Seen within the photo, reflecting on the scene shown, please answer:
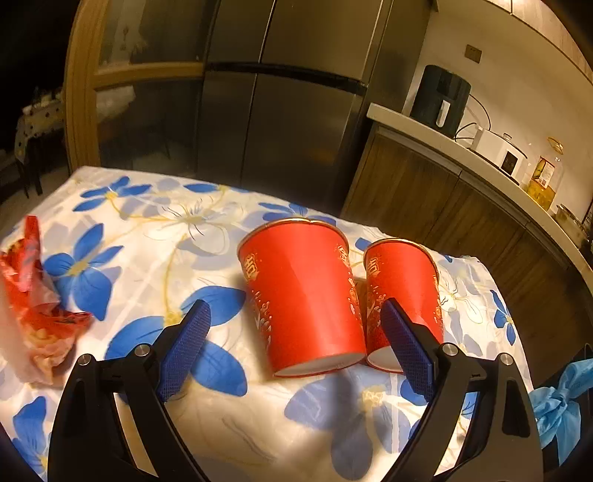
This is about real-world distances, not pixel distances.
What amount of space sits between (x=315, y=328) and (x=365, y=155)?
0.71m

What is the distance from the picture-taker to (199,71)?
0.76 metres

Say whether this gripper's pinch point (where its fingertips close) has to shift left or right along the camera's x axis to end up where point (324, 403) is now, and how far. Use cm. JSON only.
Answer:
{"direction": "right", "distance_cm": 1.8}

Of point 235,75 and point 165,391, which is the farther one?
point 235,75

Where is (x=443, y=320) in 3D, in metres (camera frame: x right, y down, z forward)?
(0.156, 0.082, 0.194)

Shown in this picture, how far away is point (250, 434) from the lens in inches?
3.55

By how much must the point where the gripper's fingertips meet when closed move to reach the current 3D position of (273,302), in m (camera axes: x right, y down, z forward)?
(-0.011, -0.004, -0.017)

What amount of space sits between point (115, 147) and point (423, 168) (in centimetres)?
119.6

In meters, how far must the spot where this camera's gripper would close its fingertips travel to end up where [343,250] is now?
0.04

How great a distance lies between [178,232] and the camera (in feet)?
0.65

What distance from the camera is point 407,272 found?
0.14 metres

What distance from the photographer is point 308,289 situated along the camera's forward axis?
0.370ft

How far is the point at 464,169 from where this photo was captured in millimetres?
516

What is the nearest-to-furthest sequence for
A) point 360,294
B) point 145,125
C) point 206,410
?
point 206,410, point 360,294, point 145,125

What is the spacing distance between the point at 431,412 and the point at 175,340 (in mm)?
92

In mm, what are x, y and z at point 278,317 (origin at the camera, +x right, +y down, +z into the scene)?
(-8, 37, 108)

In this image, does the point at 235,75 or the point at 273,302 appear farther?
the point at 235,75

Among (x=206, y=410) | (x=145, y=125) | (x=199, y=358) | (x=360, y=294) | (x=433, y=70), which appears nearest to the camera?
(x=206, y=410)

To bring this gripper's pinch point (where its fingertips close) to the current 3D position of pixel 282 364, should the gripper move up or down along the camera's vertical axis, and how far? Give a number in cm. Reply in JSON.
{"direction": "down", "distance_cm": 2.3}

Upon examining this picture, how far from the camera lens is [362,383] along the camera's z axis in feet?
0.42

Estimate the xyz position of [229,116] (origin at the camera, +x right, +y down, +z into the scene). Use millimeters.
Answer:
(-252, -489, 764)

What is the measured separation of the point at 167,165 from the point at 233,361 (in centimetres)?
119.1

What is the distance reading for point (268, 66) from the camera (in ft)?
1.91

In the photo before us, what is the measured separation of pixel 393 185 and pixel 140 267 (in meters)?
0.72

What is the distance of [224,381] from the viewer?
0.11 meters

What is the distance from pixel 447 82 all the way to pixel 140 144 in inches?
54.35
